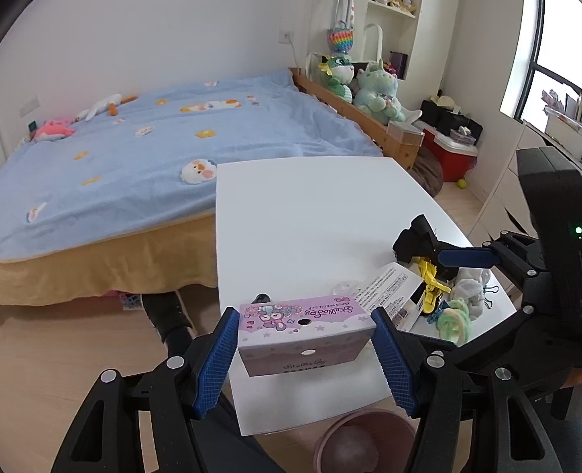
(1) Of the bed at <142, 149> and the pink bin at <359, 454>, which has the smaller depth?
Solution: The pink bin
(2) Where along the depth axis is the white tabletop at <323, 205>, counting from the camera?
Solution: 33.0cm
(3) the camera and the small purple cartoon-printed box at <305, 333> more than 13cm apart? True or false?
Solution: False
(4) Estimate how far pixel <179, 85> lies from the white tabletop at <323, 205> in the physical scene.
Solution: 139.7cm
